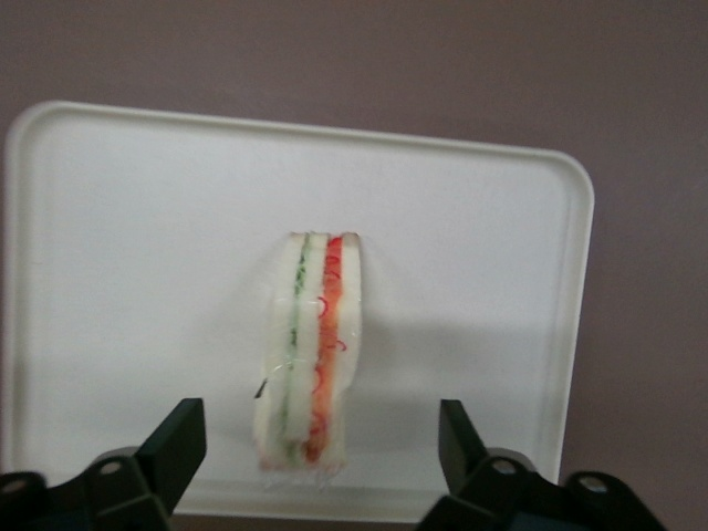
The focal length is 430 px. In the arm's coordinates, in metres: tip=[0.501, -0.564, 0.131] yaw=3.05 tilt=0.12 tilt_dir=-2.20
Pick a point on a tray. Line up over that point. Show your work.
Tray: at (133, 221)
Spot straight below the gripper: (326, 361)
Gap right in the picture ~ -0.124 m
Gap up in the picture ~ 0.077 m
Picture right, in the arm's axes = (cos(yaw), sin(yaw)) = (cos(3.05), sin(3.05)) = (-0.996, 0.091)
Picture up, in the arm's axes = (-sin(yaw), cos(yaw)) = (-0.091, -0.996)
Move = gap right * picture right + gap up * picture up = -0.124 * (-0.996, 0.091) + 0.077 * (-0.091, -0.996) = (0.116, -0.088) m
Goal = tip + move = (0.501, -0.564) + (0.116, -0.088) = (0.617, -0.652) m
Distance to move = sqrt(0.116**2 + (-0.088)**2) = 0.146 m
Lined up before the move (within 0.02 m)? 0.146 >= 0.02, so no
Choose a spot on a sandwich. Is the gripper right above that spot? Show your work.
Sandwich: at (310, 343)
Spot straight below the gripper: (326, 361)
Gap right in the picture ~ -0.009 m
Gap up in the picture ~ 0.010 m
Picture right, in the arm's axes = (cos(yaw), sin(yaw)) = (cos(3.05), sin(3.05)) = (-0.996, 0.091)
Picture up, in the arm's axes = (-sin(yaw), cos(yaw)) = (-0.091, -0.996)
Move = gap right * picture right + gap up * picture up = -0.009 * (-0.996, 0.091) + 0.010 * (-0.091, -0.996) = (0.008, -0.011) m
Goal = tip + move = (0.501, -0.564) + (0.008, -0.011) = (0.509, -0.575) m
Distance to move = sqrt(0.008**2 + (-0.011)**2) = 0.014 m
Lined up (within 0.02 m)? 0.014 < 0.02, so yes
